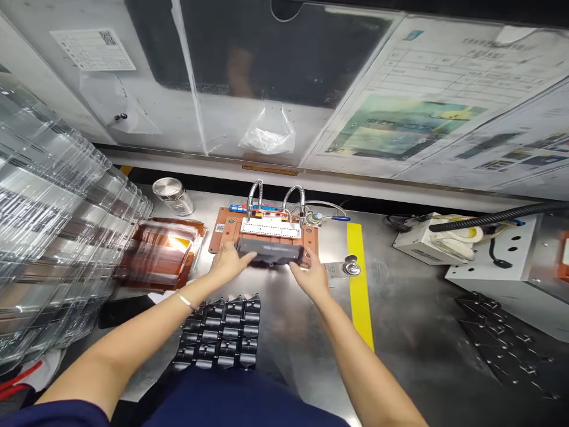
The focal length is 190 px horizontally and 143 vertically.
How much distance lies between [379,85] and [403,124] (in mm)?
98

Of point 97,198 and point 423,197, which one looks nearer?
point 97,198

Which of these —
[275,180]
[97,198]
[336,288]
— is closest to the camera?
[97,198]

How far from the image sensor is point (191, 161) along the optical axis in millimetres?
447

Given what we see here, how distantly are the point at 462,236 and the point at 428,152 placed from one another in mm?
447

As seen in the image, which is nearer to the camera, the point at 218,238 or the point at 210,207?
the point at 218,238

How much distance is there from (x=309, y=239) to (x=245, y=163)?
33.2cm

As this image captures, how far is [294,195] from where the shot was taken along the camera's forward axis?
604 millimetres

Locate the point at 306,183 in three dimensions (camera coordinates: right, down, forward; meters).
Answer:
(0.059, -0.116, 0.561)

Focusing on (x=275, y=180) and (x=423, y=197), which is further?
(x=423, y=197)

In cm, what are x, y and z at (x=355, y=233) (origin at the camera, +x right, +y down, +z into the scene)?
(23.4, 9.2, 72.1)

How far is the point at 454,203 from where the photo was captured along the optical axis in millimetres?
691

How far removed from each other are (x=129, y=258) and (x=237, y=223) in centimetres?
33.1

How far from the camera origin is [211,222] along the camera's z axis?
595 mm

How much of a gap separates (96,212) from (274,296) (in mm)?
631

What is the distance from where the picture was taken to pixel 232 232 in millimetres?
514

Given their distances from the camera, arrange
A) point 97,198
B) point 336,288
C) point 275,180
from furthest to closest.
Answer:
1. point 336,288
2. point 275,180
3. point 97,198

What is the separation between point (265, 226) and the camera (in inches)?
20.69

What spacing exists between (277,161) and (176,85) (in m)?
0.26

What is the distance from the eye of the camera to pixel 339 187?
58.6 centimetres

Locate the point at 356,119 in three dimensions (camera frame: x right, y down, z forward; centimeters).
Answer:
(10.9, -19.6, 32.4)

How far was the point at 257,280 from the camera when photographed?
661mm

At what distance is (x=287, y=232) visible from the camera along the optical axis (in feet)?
1.76
